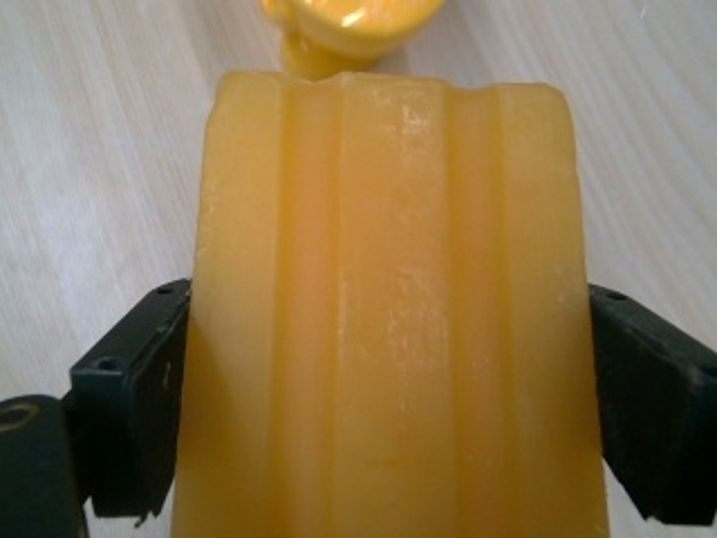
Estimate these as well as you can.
**Any orange block in view? (yes/no)**
yes

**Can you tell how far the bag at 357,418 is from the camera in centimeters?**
The camera can't see the bag from here.

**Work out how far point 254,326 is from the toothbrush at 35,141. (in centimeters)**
The camera can't see the toothbrush from here.

